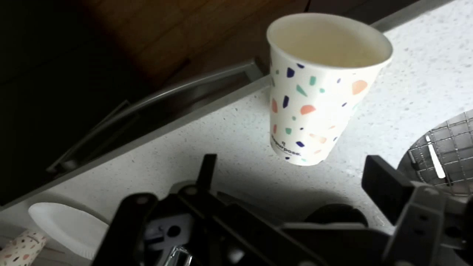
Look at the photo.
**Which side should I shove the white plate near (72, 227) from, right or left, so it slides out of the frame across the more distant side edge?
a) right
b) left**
b

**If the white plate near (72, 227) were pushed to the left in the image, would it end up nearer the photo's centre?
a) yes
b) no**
b

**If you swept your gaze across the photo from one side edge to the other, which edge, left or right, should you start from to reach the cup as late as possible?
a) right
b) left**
b

